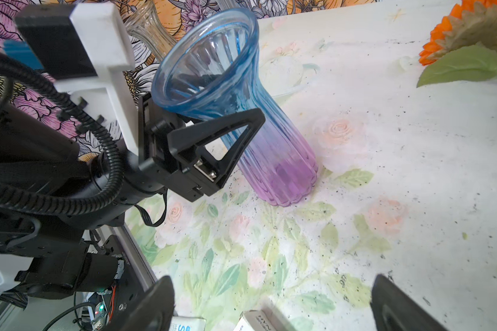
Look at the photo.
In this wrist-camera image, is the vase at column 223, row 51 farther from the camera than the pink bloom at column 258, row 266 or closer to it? closer
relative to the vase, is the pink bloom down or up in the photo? down
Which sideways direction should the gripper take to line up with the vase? left
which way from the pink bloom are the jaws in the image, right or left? right
